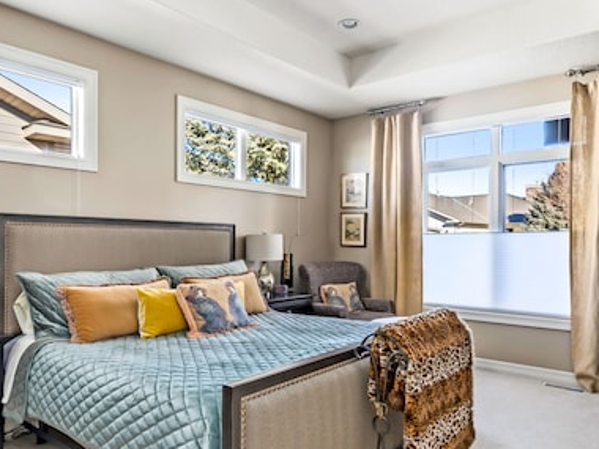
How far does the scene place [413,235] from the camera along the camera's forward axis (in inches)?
197

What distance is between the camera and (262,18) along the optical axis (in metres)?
3.75

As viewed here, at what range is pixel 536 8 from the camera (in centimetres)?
361

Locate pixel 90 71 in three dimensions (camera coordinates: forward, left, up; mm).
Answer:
(3598, 1517, 1112)

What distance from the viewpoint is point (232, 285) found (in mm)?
3425

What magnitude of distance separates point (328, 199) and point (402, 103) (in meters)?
1.39

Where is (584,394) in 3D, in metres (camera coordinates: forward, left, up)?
(3.85, -2.29, -1.37)

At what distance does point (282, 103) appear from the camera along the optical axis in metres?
5.18

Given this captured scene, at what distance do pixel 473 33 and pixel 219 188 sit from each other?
2.53m

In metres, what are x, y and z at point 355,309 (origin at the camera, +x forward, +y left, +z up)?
(4.78, -0.55, -0.84)

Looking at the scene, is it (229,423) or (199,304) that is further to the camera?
(199,304)

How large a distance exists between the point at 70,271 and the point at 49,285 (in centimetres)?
36

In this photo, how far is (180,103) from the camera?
419 cm

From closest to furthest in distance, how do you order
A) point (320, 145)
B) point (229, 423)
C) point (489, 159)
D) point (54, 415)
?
point (229, 423), point (54, 415), point (489, 159), point (320, 145)

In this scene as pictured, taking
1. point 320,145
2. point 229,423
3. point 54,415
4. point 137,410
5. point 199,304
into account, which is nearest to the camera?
point 229,423

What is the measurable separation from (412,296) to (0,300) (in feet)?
11.8

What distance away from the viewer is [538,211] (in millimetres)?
4448

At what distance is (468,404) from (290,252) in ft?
10.1

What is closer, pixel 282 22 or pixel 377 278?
pixel 282 22

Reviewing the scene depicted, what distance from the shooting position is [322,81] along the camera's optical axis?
4425mm

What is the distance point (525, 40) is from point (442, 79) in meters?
0.87

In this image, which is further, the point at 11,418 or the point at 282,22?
the point at 282,22

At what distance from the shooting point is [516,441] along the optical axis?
298 cm
